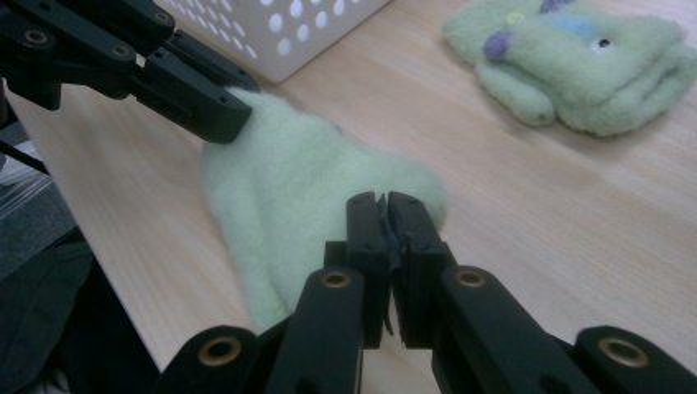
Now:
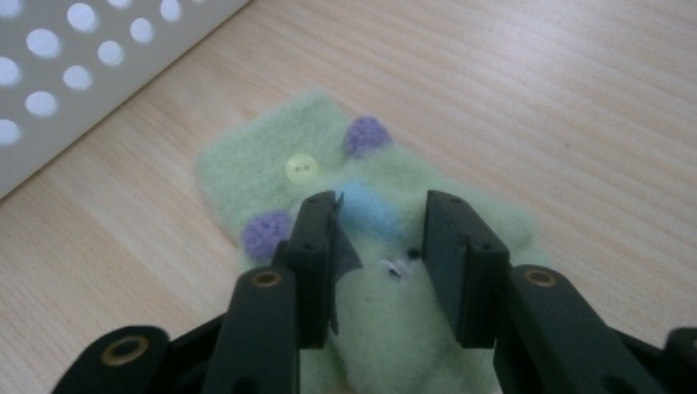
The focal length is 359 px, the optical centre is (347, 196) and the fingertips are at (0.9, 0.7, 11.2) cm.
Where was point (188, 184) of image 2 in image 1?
[430, 43]
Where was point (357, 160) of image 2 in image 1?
[552, 13]
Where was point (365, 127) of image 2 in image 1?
out of view
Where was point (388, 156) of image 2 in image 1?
[575, 7]
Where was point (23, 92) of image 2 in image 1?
out of view
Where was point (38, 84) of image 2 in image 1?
out of view
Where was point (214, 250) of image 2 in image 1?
[454, 72]
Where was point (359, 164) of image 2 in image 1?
[555, 13]
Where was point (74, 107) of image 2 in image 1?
[352, 10]
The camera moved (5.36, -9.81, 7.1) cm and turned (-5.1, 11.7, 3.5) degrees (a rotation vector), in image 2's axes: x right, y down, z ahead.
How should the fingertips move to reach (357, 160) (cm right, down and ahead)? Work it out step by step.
Same point in image 1: (552, 13)
Lens distortion: small
With the camera's turn undone = (552, 13) rotated by (5.1, -11.7, -3.5) degrees = (460, -21)
Disparity in y = -21 - 160 = -181 px
Pixels from centre = -21 - 196 = -217 px
Depth = (focal length * move down - pixels from centre * move ahead) / disparity = (359 * (-9.81) - (-217) * 7.1) / (-181) = (-3521.79 - (-1540.7)) / (-181) = -1981.09 / (-181) = 10.9 cm
Right of the camera = (x - centre x) * depth / focal length = (357 - 347) * 10.9 / 359 = 0.3 cm
Down from the camera = (y - centre y) * depth / focal length = (160 - 196) * 10.9 / 359 = -1.1 cm
Offset = (right, down, depth) - fingertips = (0.3, -1.1, 10.9) - (0.9, 0.7, 11.2) = (-0.6, -1.8, -0.3) cm
Between the fingers? maybe
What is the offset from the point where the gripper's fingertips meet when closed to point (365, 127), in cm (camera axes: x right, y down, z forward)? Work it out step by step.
Same point in image 1: out of view, so can't triangulate
Depth by eye: about 11.3 cm
Right of the camera = (x - centre x) * depth / focal length = (365 - 347) * 11.3 / 359 = 0.6 cm
Down from the camera = (y - centre y) * depth / focal length = (127 - 196) * 11.3 / 359 = -2.2 cm
Offset = (right, down, depth) - fingertips = (0.6, -2.2, 11.3) - (0.9, 0.7, 11.2) = (-0.3, -2.9, 0.1) cm
Between the fingers? no
